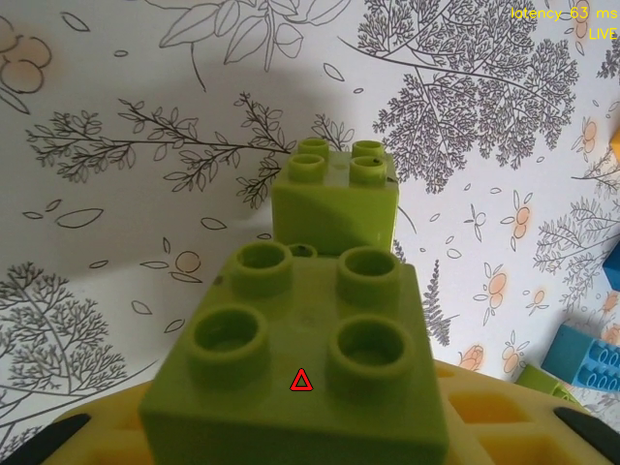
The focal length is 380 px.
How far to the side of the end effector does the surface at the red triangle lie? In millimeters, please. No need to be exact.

3mm left.

